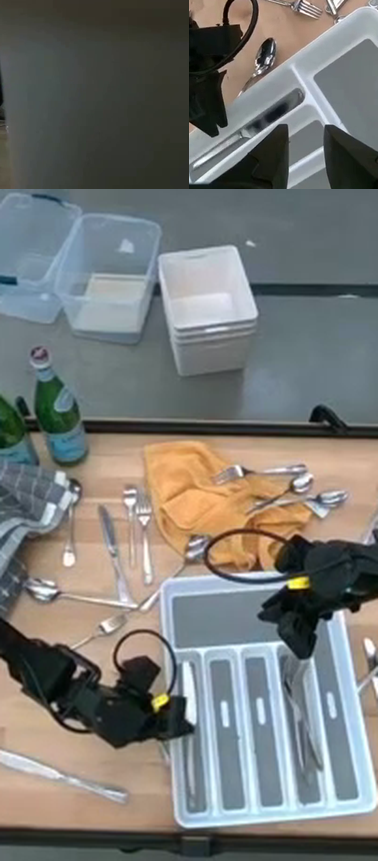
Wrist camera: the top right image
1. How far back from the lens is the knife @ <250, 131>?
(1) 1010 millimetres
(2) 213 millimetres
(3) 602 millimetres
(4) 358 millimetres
4
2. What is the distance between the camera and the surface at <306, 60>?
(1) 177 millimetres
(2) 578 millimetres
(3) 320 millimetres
3
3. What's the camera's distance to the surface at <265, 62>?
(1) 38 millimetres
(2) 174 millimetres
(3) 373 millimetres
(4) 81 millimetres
3
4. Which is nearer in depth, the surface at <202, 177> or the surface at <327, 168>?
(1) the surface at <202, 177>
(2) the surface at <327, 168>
2
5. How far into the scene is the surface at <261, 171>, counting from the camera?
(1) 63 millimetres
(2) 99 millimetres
1
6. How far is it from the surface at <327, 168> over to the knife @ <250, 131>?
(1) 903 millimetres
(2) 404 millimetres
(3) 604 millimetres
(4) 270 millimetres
4
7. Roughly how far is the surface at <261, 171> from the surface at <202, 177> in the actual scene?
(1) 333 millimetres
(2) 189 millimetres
1
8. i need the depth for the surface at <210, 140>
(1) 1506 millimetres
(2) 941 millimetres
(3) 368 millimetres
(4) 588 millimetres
3
